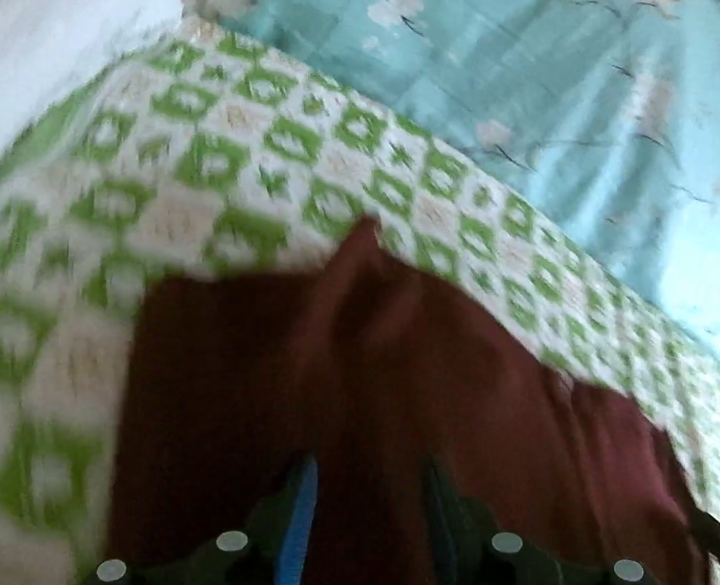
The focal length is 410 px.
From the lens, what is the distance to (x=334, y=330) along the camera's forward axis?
0.627ft

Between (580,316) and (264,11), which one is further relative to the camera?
(580,316)

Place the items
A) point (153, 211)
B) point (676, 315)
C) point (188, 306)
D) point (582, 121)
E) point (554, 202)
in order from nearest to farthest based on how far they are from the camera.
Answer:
1. point (188, 306)
2. point (153, 211)
3. point (582, 121)
4. point (554, 202)
5. point (676, 315)

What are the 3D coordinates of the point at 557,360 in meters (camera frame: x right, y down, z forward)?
(0.159, 0.051, 0.303)

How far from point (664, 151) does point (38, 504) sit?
20.71 inches

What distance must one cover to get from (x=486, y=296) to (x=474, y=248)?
47mm

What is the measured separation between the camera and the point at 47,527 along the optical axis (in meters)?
0.096

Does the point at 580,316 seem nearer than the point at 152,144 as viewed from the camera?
No

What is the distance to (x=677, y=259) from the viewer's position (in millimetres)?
402

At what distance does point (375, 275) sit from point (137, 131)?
17.9 centimetres

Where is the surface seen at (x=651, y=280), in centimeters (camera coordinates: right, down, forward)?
(36.0, -3.0, 42.3)

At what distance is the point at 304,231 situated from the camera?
0.801 ft

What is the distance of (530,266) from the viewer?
344mm

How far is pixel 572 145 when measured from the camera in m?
0.343

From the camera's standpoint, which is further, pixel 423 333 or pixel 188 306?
pixel 423 333

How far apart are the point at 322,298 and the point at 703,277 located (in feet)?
1.745

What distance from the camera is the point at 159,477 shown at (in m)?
0.124

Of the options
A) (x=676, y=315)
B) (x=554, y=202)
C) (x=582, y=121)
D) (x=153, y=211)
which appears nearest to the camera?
(x=153, y=211)

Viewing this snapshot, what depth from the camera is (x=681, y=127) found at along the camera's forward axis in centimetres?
30.0

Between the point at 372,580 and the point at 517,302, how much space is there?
241mm

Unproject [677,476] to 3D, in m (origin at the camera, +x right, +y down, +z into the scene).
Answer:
(0.294, 0.155, 0.268)

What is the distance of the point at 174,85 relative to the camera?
0.824ft

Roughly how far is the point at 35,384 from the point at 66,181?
12.4 cm
